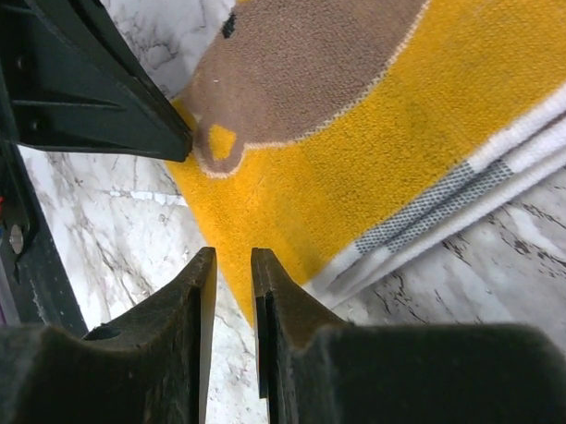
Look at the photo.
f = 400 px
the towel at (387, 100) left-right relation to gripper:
right
